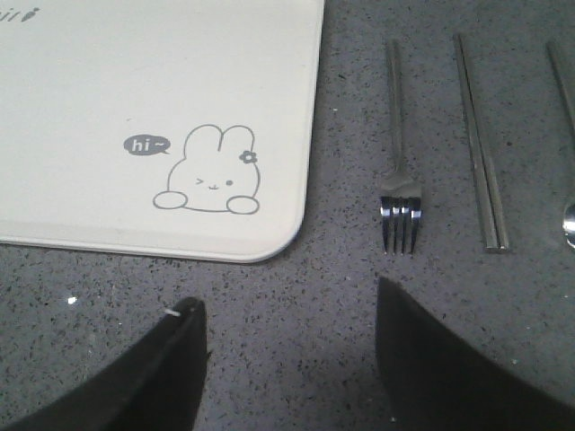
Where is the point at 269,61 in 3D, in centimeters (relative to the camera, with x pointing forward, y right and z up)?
(34.3, -1.1, 11.1)

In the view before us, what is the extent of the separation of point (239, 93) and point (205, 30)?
0.255 ft

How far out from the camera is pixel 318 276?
0.833 ft

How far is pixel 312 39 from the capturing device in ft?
1.160

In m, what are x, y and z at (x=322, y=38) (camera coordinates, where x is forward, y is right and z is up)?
(0.358, 0.031, 0.135)

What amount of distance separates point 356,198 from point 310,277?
0.200 feet

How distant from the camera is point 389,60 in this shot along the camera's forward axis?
0.342m

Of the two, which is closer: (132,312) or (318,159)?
(132,312)

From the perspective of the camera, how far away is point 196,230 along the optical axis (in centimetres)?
27.0

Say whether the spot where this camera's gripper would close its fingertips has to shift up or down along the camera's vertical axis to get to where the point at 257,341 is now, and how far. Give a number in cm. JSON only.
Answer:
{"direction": "down", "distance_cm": 4.1}

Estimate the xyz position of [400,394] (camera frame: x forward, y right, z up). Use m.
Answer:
(0.099, 0.026, -0.042)

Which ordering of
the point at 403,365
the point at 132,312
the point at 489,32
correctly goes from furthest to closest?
1. the point at 489,32
2. the point at 132,312
3. the point at 403,365

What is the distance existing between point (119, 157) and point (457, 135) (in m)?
0.230

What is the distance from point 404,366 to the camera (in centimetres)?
9.4

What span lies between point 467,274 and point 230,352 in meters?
0.138

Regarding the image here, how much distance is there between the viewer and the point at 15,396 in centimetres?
22.8

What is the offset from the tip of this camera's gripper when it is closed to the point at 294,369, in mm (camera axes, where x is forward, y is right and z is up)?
(112, 2, -53)

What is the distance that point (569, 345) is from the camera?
0.750 ft

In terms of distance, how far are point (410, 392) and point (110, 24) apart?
1.242 ft

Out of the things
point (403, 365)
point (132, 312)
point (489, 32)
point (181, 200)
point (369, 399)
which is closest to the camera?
point (403, 365)

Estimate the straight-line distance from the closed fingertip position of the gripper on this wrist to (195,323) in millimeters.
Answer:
28

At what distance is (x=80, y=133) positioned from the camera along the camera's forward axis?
0.312m

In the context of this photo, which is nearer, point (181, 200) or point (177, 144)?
point (181, 200)

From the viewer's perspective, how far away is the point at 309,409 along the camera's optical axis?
219mm

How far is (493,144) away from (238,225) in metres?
0.178

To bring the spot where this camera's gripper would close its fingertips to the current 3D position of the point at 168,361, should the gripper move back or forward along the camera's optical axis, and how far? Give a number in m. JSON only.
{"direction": "back", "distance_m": 0.032}

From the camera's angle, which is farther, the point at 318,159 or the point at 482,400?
the point at 318,159
